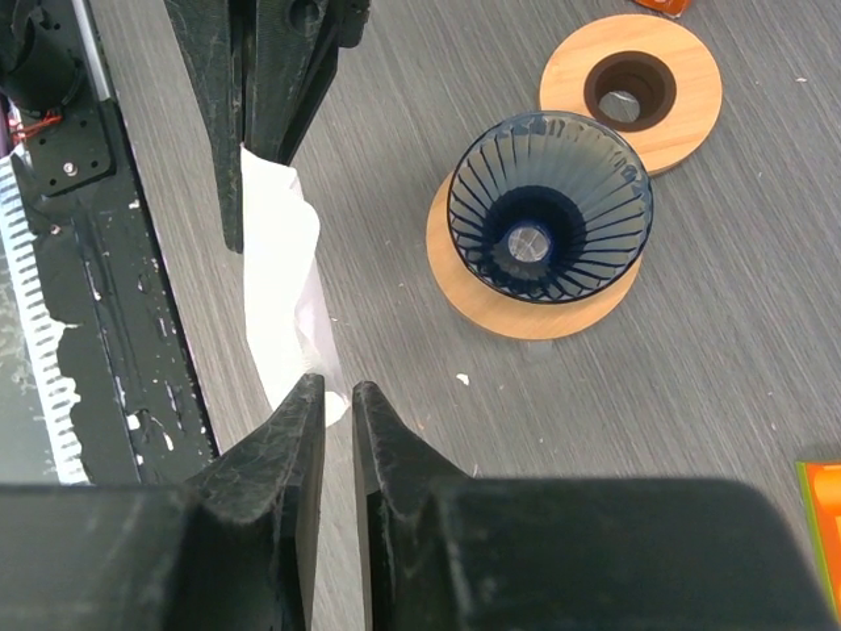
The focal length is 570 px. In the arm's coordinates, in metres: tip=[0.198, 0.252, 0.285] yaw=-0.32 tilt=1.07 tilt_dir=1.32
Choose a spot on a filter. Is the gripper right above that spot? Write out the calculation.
Filter: pixel (549, 193)
Spot straight below the gripper: (393, 416)
Offset right in the image ≈ 0.097 m
Offset up in the image ≈ 0.121 m
Image right, in the arm's axes = (cos(yaw), sin(yaw)) = (cos(-0.32), sin(-0.32)) = (0.949, -0.315)
Image up, in the arm's axes = (-sin(yaw), cos(yaw)) = (0.315, 0.949)
Move = offset right × image right + offset up × image up = 0.097 × (0.949, -0.315) + 0.121 × (0.315, 0.949) = (0.130, 0.084) m
Target = tip + move = (0.198, 0.252) + (0.130, 0.084) = (0.328, 0.336) m
Distance to move = √(0.130² + 0.084²) = 0.155 m
Lined up (within 0.02 m)? 0.155 ≥ 0.02, so no
